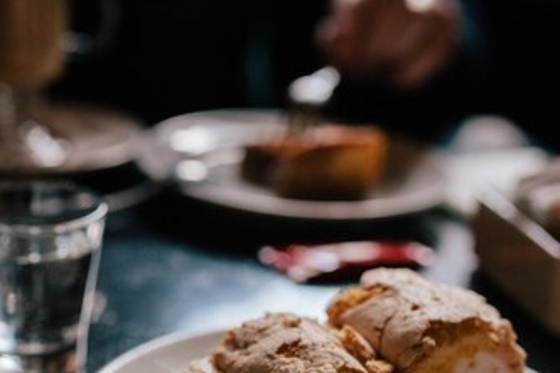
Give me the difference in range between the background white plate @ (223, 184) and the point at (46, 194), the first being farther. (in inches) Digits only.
7.9
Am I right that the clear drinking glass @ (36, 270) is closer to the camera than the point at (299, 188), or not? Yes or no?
yes
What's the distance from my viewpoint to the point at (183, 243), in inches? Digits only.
31.7
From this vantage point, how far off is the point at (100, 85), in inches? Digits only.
45.8
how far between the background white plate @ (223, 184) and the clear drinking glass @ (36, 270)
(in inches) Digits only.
10.0
